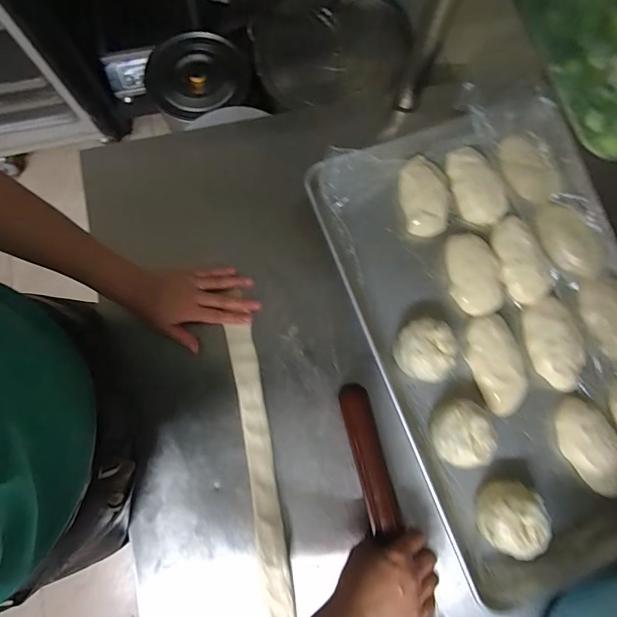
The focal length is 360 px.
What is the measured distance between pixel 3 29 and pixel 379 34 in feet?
3.41

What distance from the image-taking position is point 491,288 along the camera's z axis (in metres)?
0.52

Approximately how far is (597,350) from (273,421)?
0.46 meters

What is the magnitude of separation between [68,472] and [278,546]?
0.27 metres

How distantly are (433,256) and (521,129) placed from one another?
0.23m

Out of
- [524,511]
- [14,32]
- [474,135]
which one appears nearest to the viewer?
[524,511]

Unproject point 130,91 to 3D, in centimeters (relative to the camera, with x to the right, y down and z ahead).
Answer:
(-67.3, -82.1, 137.4)

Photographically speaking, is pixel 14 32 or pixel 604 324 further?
pixel 14 32

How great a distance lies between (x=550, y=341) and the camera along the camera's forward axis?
1.612 feet

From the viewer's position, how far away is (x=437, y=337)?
0.46 metres

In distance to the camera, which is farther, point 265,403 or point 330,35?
point 330,35

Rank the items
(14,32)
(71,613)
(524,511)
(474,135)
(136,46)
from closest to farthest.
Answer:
(524,511)
(474,135)
(14,32)
(71,613)
(136,46)

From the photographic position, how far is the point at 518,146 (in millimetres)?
546

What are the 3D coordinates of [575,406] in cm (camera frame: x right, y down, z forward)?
(36.3, 13.3, 49.4)

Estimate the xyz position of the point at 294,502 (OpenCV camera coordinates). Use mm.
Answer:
(-18, 253, 473)

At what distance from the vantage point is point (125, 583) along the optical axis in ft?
4.12

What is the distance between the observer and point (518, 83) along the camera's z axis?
0.55 metres

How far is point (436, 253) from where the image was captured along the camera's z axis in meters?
0.54

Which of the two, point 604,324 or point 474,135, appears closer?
point 604,324

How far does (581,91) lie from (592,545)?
1.718 feet

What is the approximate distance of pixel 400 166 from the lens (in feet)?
1.81

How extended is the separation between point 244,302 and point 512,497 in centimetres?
41.3

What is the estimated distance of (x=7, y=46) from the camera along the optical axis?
3.356 ft
